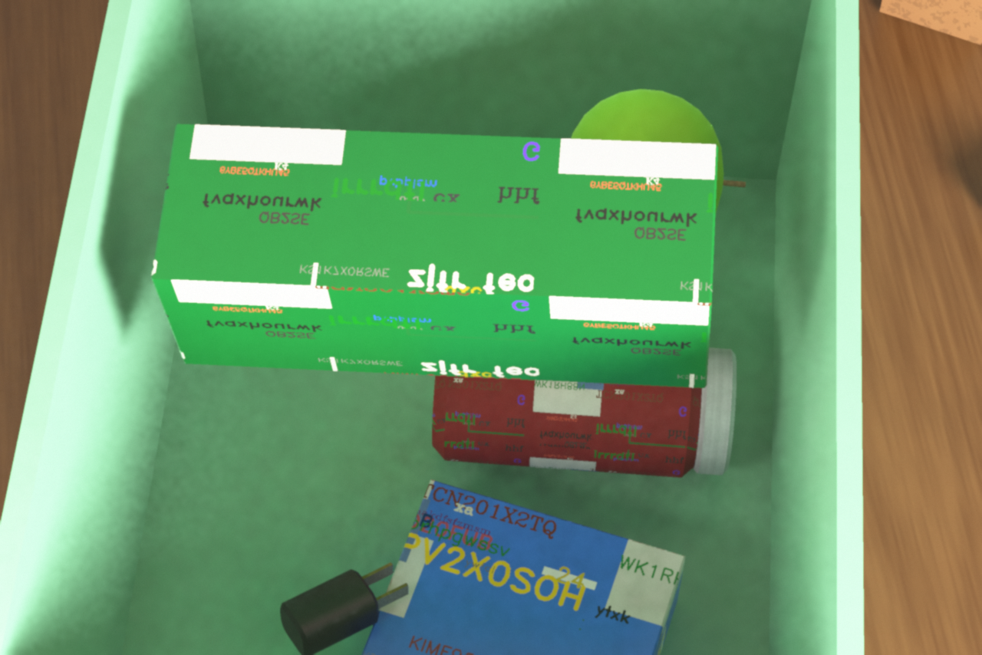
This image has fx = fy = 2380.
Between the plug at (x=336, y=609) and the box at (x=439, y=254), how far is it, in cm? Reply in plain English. Measured point to point, the box at (x=439, y=254) and the plug at (x=336, y=609) are 17.3 cm apart.
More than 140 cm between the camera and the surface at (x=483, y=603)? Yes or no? No.
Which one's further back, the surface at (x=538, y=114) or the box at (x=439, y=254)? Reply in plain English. Looking at the surface at (x=538, y=114) and the box at (x=439, y=254), the one further back is the surface at (x=538, y=114).
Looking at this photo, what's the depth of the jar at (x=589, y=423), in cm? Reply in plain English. The range from the camera to the jar at (x=589, y=423) is 104.3 cm.
